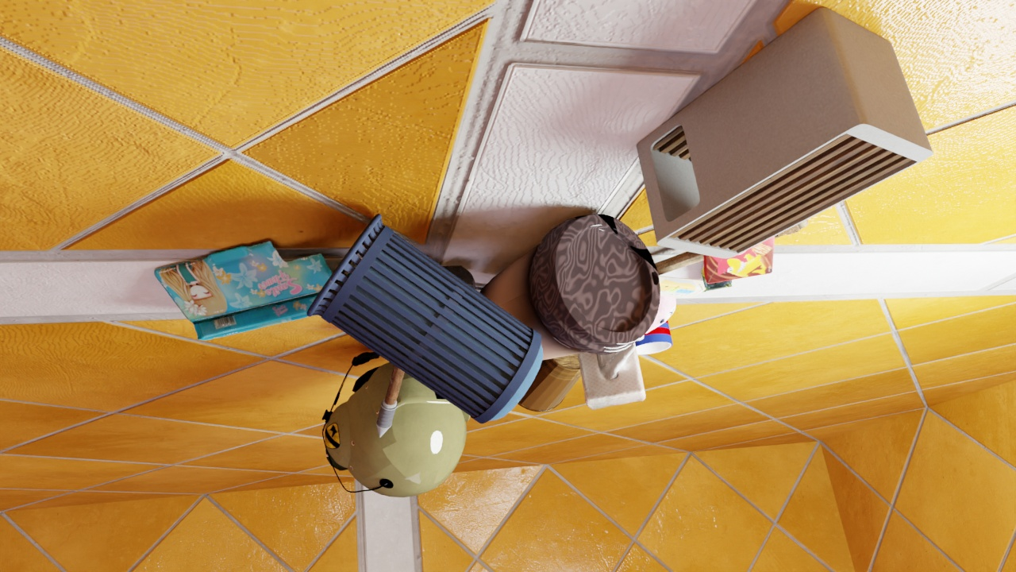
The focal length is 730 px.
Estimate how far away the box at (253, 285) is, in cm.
94.2
